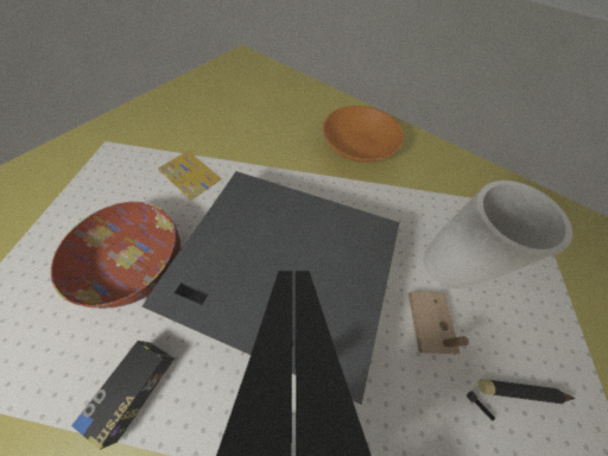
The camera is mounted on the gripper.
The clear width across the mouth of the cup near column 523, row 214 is 2.5 inches.
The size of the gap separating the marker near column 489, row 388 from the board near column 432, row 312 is 1.0 inches.
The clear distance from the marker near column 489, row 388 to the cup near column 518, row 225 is 3.4 inches.
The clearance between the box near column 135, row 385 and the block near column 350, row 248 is 1.0 inches.
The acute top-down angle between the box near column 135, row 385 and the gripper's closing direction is 62 degrees.
